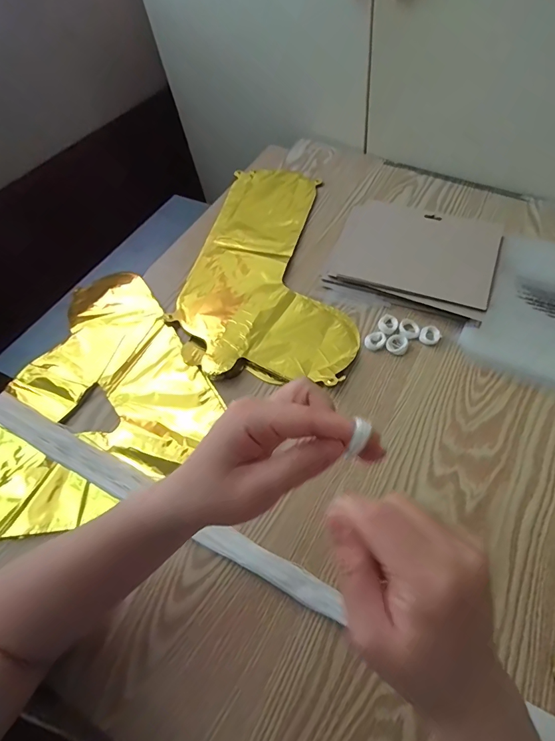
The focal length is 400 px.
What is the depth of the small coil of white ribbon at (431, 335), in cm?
48.6
